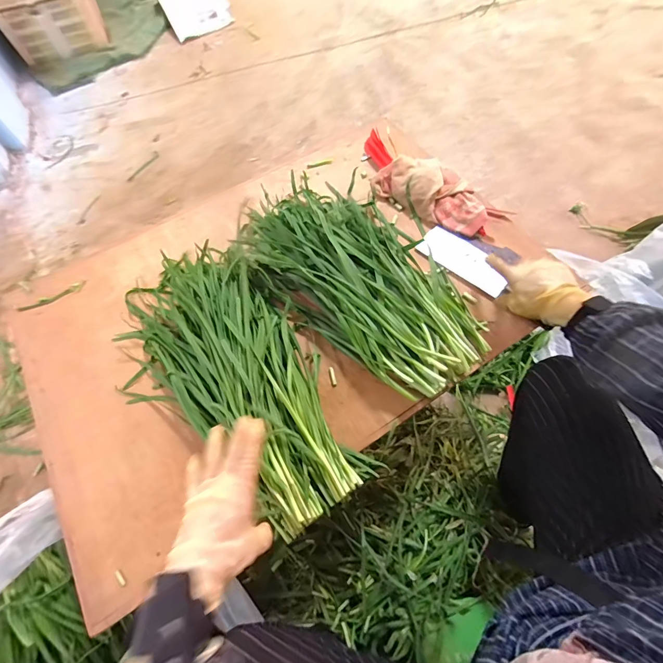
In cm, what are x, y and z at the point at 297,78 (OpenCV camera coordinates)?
(-15.2, -112.6, 155.7)

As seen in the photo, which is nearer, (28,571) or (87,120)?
(28,571)

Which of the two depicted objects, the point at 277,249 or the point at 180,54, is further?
the point at 180,54

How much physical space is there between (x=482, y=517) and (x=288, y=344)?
0.453m

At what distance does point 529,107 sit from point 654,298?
3.314 ft

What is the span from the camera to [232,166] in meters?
1.397

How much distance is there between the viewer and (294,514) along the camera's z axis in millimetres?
404

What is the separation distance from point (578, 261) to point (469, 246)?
41.9 centimetres

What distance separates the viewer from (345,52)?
160.2 centimetres

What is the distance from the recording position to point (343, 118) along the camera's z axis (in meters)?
1.441

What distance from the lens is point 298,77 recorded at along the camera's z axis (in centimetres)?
156.1

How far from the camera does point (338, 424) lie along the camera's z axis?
21.04 inches

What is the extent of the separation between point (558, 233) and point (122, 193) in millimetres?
1573

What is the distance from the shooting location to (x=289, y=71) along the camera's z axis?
1.580 m

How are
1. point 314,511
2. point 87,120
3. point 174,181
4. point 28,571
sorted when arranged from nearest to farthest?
1. point 314,511
2. point 28,571
3. point 174,181
4. point 87,120

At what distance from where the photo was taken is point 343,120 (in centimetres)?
143.5

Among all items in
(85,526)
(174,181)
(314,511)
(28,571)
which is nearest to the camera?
(314,511)

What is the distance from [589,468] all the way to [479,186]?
1057 mm

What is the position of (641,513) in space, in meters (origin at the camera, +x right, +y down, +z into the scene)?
(0.362, 0.213, 0.408)

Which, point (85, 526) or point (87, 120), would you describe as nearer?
point (85, 526)

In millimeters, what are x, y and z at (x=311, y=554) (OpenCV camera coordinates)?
(-40, 447, 702)

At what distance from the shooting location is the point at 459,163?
1185 mm

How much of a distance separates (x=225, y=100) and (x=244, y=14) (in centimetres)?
72.9
